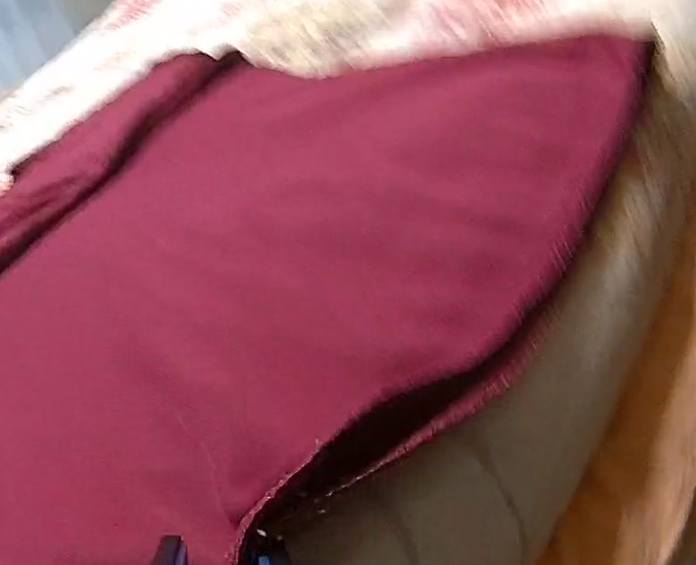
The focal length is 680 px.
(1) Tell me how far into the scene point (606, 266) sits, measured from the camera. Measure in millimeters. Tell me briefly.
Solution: Around 276 mm.
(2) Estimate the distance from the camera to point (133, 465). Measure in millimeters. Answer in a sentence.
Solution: The depth is 212 mm.
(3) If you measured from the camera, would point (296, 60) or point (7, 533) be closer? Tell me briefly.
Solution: Point (7, 533), by the look of it.
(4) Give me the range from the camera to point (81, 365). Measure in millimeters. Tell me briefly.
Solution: Depth: 272 mm.
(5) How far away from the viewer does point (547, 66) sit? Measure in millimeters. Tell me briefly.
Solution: 352 mm.
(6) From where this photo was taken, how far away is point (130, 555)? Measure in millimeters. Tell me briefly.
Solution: Approximately 181 mm.
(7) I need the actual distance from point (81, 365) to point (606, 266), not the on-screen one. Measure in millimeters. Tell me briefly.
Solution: Roughly 230 mm.
